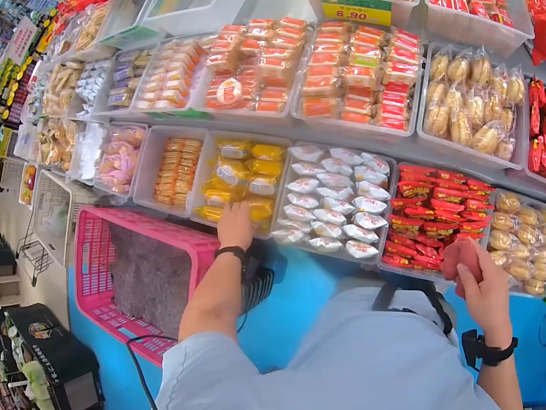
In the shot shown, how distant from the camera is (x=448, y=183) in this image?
60.0 centimetres

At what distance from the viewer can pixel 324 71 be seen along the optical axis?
23.34 inches

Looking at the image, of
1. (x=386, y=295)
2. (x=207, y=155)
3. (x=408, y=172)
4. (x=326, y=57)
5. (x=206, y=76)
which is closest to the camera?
(x=386, y=295)

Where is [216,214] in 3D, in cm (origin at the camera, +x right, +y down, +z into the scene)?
(-17.8, 2.8, 85.2)

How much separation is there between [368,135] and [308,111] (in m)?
0.180

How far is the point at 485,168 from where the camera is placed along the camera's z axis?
592mm

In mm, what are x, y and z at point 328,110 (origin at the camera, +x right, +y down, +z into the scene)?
(121, -220, 594)

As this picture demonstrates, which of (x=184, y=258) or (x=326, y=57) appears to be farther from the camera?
(x=184, y=258)

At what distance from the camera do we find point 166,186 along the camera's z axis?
1030 mm

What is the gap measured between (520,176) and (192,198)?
40.88 inches

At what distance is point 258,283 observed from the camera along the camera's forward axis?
3.571 feet

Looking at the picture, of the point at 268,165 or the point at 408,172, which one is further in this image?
the point at 268,165

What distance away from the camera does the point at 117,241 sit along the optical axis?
99.6 cm

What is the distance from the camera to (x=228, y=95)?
27.29 inches

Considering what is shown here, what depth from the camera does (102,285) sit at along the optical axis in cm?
96.8

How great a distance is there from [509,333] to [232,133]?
2.924 feet

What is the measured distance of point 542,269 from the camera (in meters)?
0.483

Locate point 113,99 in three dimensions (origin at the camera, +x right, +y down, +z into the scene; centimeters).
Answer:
(-69.3, -44.0, 94.7)

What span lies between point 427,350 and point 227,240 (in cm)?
50.6

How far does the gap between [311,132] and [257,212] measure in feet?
0.894

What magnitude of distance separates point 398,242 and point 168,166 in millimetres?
883

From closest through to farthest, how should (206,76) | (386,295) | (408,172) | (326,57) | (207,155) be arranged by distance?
(386,295)
(326,57)
(408,172)
(206,76)
(207,155)

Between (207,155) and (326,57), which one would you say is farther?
(207,155)
